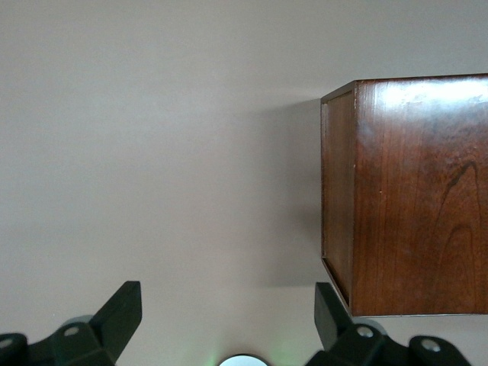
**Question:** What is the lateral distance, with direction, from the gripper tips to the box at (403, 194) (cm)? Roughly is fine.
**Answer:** 23 centimeters to the right

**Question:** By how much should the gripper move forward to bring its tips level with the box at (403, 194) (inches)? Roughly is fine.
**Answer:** about 10 inches

